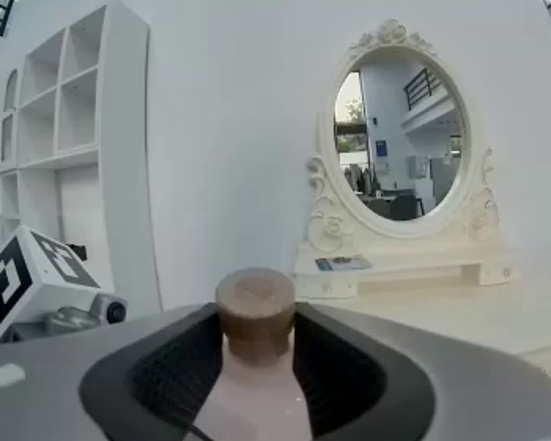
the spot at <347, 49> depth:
63.5 centimeters
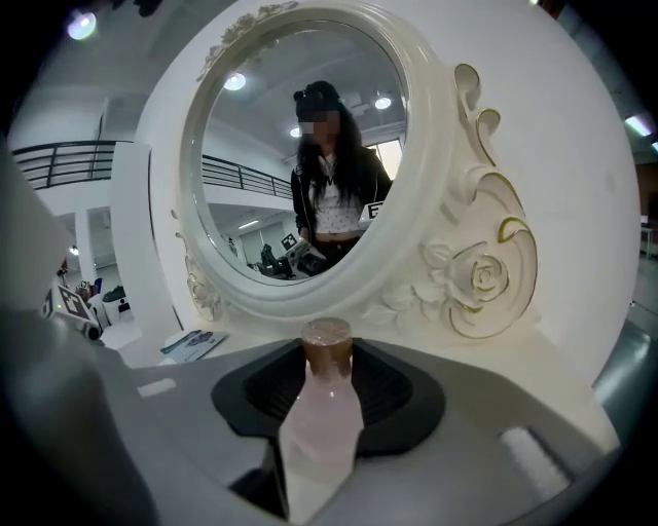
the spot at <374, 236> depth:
14.2 centimeters
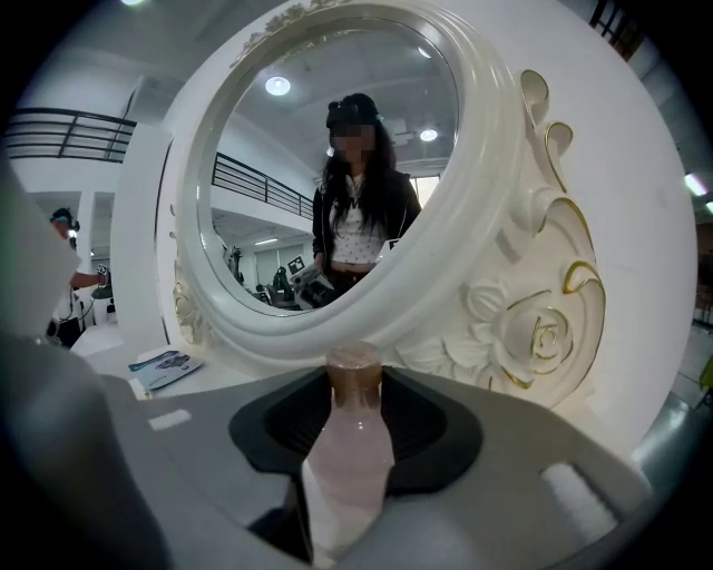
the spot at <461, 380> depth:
10.3 centimeters
